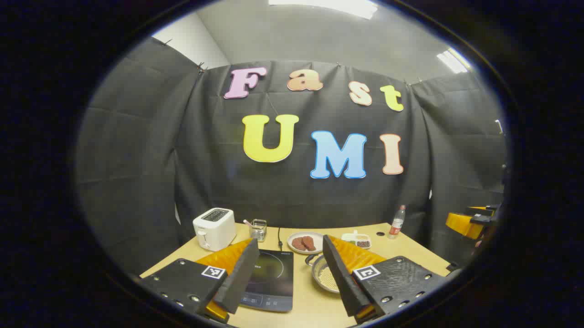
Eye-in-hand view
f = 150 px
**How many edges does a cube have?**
A cube has twelve edges.

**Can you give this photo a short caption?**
A gripper reaches over a table of kitchen items beneath colourful letters on a dark backdrop.

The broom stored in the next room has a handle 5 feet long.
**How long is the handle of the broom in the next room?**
The broom's handle is 5 feet long.

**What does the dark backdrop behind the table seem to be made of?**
It seems to be made of black fabric.

**Which is the far one, point (190, 166) or the pot at pixel (325, 275)?**
point (190, 166)

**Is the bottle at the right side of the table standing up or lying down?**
The bottle is standing upright.

